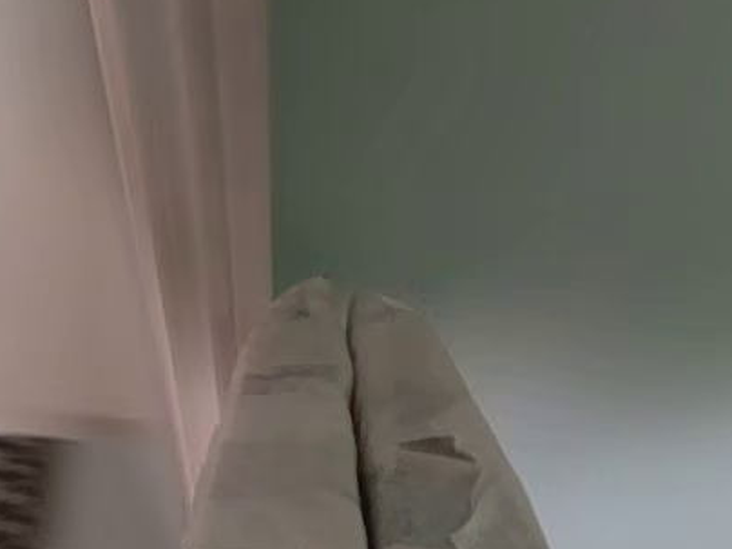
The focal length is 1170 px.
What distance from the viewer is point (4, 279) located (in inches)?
15.77

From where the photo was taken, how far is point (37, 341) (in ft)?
1.271

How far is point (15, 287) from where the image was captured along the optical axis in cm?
39.9

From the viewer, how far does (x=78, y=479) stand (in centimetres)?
82.6

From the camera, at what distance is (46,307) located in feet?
1.296
